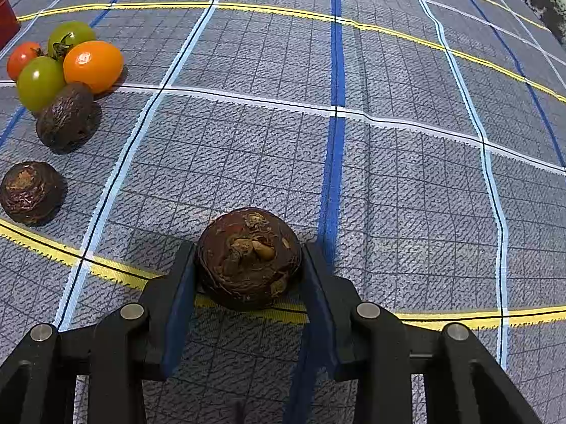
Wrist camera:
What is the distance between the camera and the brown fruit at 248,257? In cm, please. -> About 10.3 centimetres.
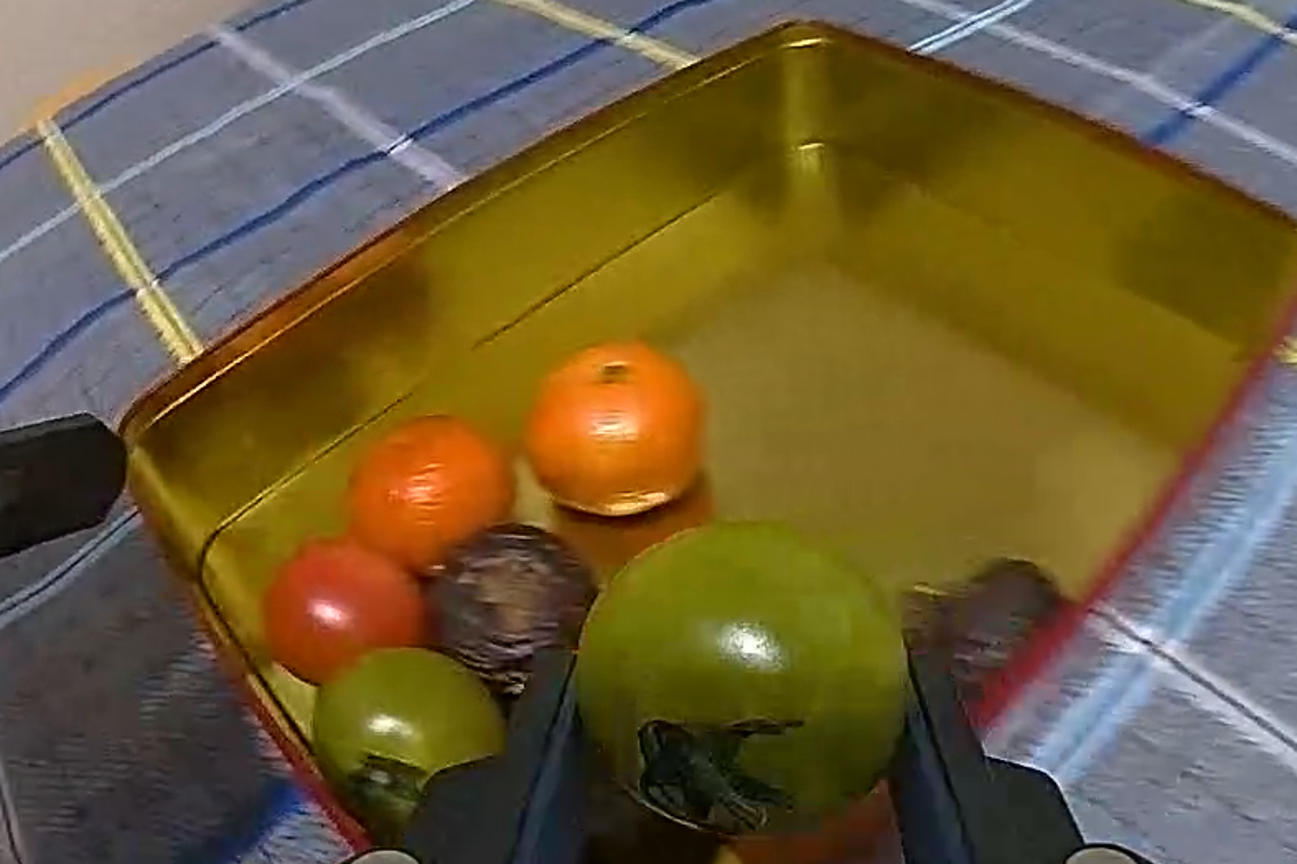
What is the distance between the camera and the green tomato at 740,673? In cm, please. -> About 9.9 centimetres.
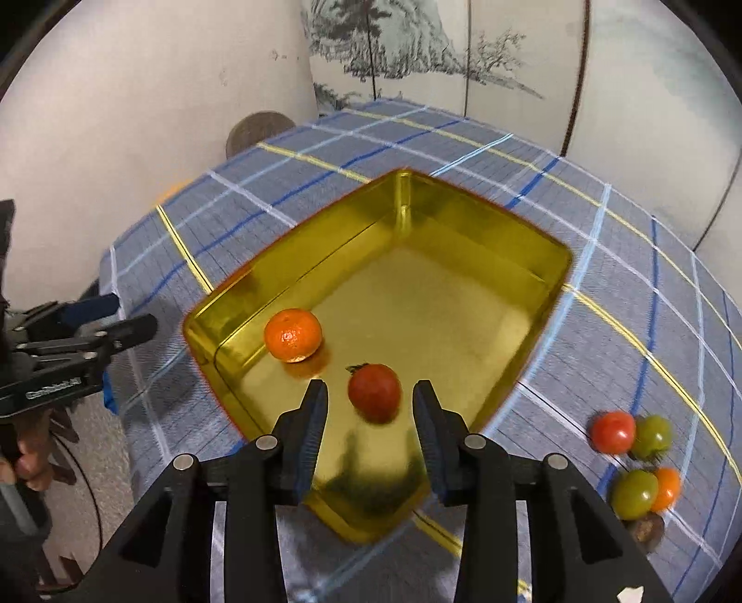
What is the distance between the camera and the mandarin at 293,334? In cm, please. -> About 17.1 centimetres.
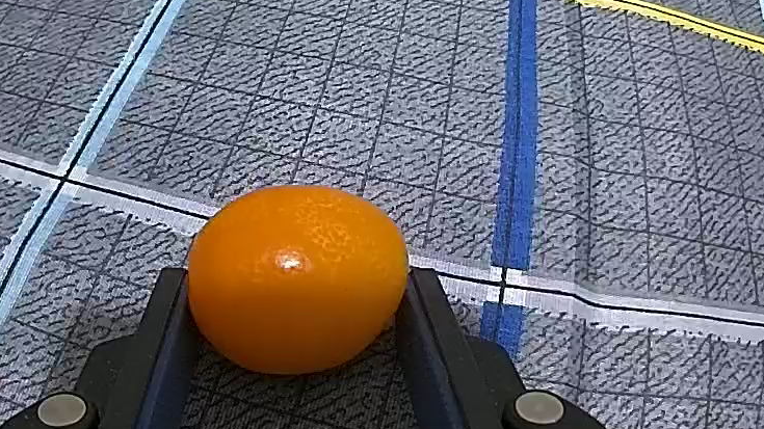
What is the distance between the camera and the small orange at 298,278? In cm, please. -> About 9.9 centimetres.
